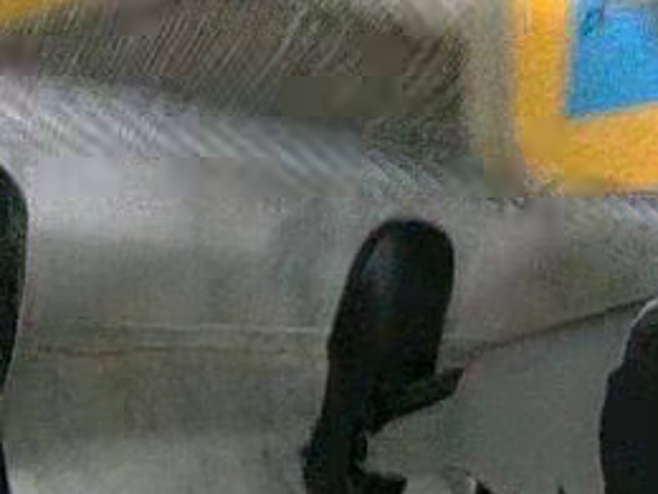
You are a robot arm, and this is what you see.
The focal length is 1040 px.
Euclidean distance the surface at [646, 6] to the surface at [11, 193] ... 3.7 inches.
distance the surface at [570, 138] to the surface at [6, 333] ... 3.4 inches.
foreground pick, the surface at [570, 138] vs the surface at [11, 193] ... The surface at [11, 193].
the surface at [148, 44]/the surface at [6, 333] farther from lens ... The surface at [148, 44].
